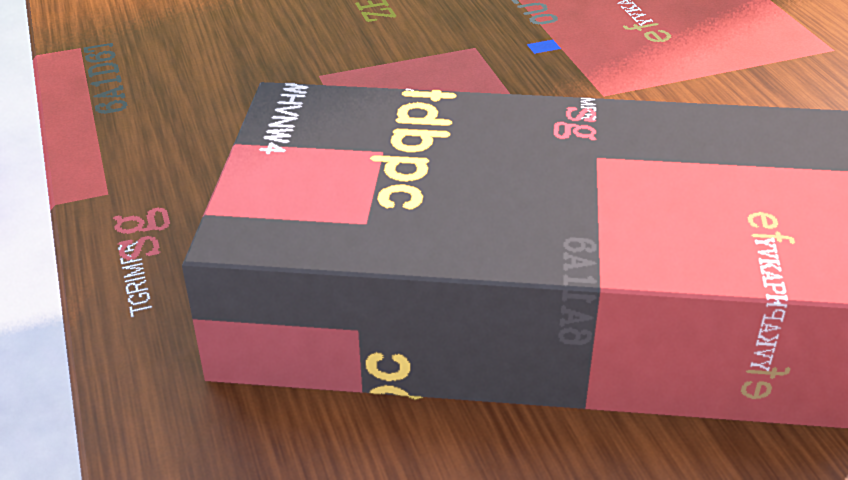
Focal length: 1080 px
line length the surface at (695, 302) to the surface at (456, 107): 10 cm
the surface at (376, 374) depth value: 28 cm
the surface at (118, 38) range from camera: 44 cm
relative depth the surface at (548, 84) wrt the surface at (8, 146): -112 cm
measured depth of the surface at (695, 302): 26 cm
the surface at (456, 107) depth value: 32 cm
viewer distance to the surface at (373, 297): 27 cm
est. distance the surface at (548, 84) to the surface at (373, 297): 17 cm
